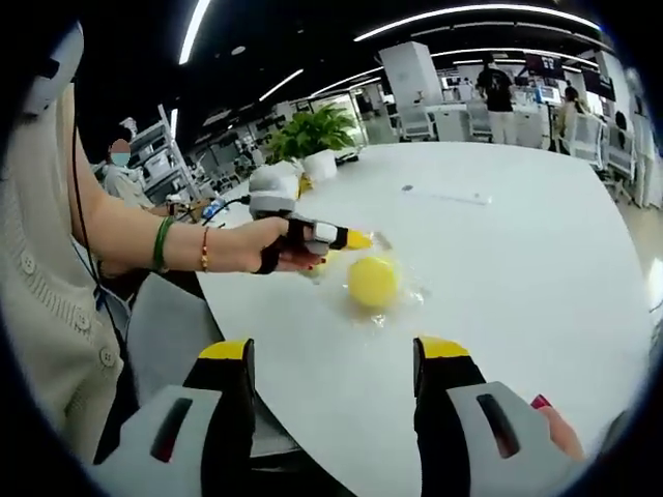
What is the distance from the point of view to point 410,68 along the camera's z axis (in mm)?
3646

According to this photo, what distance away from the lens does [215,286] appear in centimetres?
52.0

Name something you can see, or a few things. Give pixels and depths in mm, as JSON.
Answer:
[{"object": "yellow silicone block", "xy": [372, 281], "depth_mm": 291}, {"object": "potted plant", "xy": [314, 138], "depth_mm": 798}]

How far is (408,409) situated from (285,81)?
6286mm

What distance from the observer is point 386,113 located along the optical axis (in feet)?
15.80

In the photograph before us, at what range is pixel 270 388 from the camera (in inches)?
9.78

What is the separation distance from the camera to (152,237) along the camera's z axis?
0.665 feet

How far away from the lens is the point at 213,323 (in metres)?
0.43

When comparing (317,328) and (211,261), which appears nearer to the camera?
(211,261)

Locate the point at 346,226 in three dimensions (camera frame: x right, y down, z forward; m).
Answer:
(0.033, -0.047, 0.543)

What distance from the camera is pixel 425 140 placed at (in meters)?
2.85

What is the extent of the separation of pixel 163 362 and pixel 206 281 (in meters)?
0.37

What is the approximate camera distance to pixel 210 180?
204.63 inches

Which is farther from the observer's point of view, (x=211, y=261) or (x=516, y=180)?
(x=516, y=180)

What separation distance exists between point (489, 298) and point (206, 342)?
0.50 metres

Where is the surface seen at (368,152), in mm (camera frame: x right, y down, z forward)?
(195, -513, 1128)

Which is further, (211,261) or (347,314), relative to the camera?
(347,314)

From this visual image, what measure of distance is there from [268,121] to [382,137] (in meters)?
3.14
